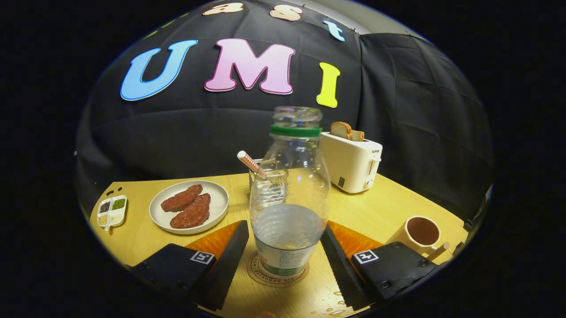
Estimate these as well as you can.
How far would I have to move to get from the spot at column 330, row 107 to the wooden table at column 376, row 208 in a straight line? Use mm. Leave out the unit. 631
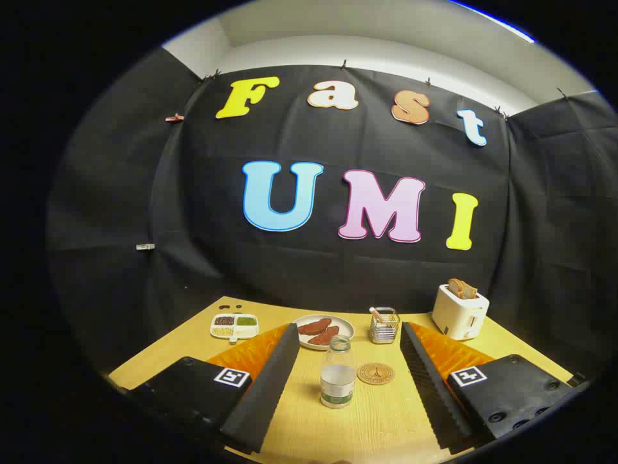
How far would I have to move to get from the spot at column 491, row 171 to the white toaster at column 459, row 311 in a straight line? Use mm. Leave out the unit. 976
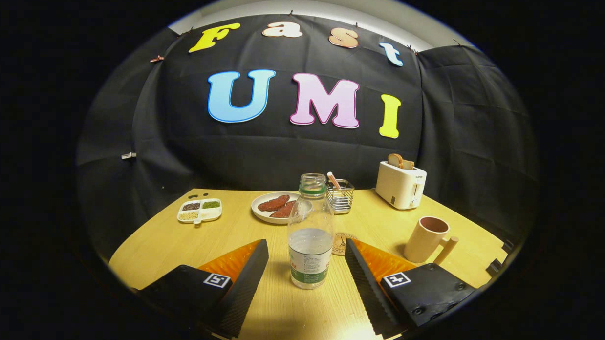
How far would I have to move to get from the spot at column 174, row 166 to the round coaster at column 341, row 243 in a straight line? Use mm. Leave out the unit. 829
